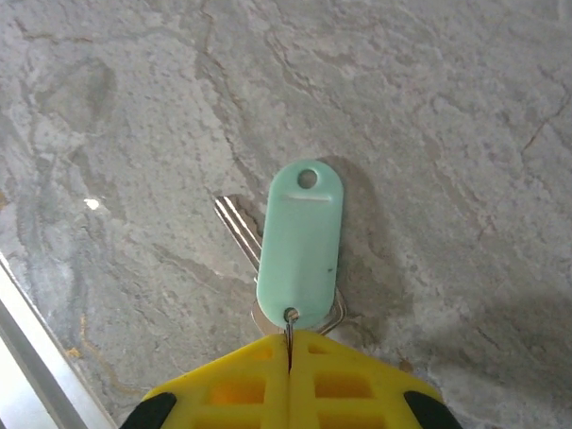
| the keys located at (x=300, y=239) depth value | 0.10 m |
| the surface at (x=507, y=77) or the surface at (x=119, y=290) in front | the surface at (x=507, y=77) |
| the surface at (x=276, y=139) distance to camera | 0.12 m |
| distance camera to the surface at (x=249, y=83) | 0.12 m |
